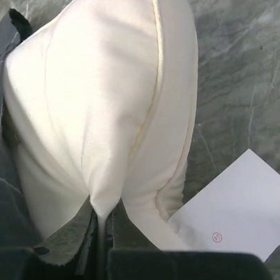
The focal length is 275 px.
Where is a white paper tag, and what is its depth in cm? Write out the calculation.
Location: (242, 202)
Opposite edges: (211, 182), (274, 250)
Size in pixels = √((274 − 211)² + (250 − 182)²) = 93 px
Actual size ≈ 5.6 cm
Distance = focal length × actual size ÷ size in pixels = 275 × 5.6 ÷ 93 = 16.6 cm
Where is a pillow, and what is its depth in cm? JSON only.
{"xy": [102, 105], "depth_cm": 13.0}
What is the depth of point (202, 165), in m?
0.203
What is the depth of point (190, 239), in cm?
18.0
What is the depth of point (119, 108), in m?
0.130
